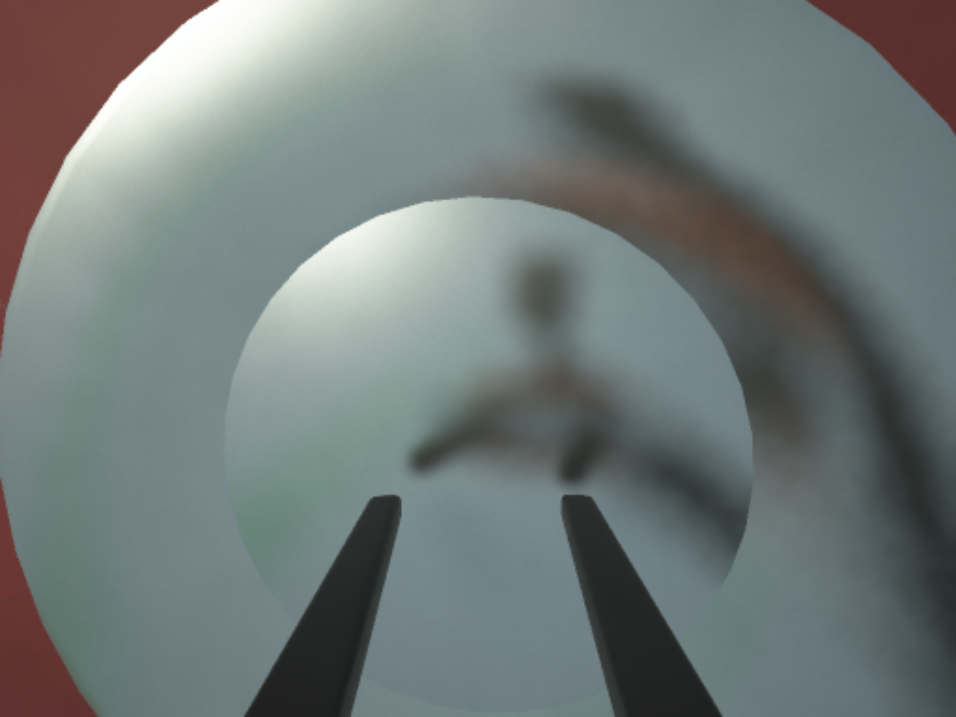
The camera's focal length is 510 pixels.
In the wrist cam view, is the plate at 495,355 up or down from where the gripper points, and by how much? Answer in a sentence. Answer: I'd say 3.1 centimetres up.
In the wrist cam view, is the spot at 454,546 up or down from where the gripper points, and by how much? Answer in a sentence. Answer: I'd say 1.9 centimetres down.
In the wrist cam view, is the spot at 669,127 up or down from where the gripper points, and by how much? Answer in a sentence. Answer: I'd say 8.1 centimetres up.
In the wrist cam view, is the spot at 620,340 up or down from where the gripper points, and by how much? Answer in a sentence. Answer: I'd say 3.5 centimetres up.
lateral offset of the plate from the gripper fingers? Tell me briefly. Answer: Approximately 0.4 centimetres right.
